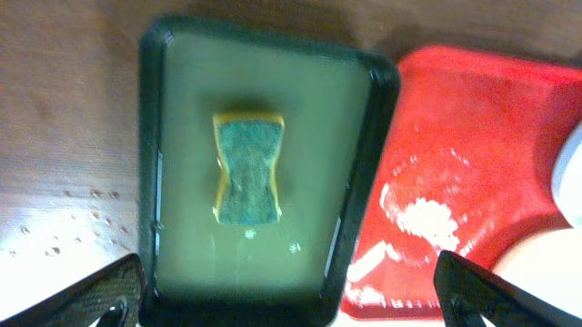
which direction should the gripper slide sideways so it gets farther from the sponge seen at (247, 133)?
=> right
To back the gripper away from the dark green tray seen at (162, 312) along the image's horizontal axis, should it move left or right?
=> right
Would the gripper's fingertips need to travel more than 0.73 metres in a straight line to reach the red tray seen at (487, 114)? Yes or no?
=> no
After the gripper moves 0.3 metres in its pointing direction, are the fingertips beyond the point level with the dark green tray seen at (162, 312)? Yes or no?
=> yes
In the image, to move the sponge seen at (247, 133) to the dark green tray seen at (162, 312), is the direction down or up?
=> down
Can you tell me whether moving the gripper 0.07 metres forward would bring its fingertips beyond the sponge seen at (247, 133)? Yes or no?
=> no
